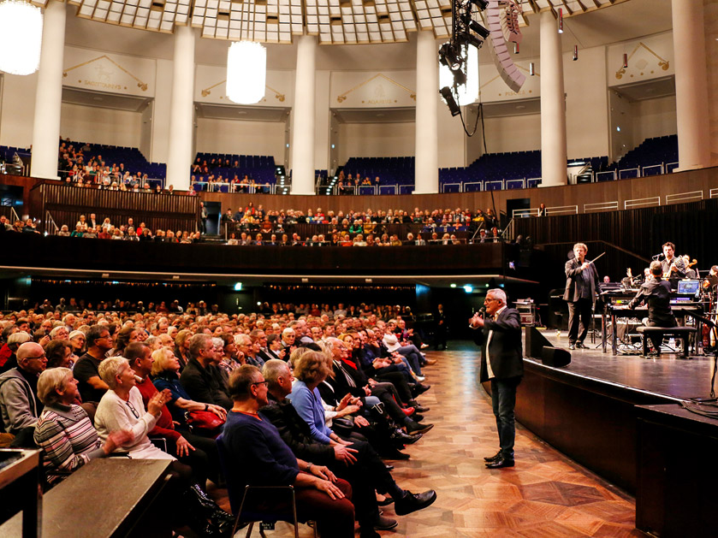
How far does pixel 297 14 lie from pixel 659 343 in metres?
18.8

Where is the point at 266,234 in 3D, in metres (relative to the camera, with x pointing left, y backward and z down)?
(2.90, -18.64, -1.08)

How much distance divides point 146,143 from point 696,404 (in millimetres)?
24470

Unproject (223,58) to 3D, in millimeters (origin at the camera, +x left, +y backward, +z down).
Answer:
(5524, -24247, -8601)

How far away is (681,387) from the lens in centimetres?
414

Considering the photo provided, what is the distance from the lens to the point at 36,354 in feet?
11.6

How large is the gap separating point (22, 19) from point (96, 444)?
16.0 meters

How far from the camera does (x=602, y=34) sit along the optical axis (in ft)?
70.8

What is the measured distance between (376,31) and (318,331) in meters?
17.7

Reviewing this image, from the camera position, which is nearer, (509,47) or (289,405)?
(289,405)

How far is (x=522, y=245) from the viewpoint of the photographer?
16.9 m

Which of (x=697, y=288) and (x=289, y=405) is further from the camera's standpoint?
(x=697, y=288)

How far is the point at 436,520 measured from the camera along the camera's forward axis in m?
3.60

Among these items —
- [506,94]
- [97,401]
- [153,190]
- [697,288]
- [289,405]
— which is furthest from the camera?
[506,94]

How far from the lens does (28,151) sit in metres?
22.2

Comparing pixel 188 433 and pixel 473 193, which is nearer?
pixel 188 433

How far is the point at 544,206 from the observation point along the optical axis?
19.0 metres

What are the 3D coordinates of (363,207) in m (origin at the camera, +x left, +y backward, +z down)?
(-0.16, -21.67, -2.25)

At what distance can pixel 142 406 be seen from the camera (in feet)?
11.2

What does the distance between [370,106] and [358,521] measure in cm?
2293

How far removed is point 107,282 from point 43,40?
8520 mm

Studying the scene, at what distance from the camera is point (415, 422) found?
619 centimetres

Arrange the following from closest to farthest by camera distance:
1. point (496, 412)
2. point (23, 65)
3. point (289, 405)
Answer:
point (289, 405)
point (496, 412)
point (23, 65)
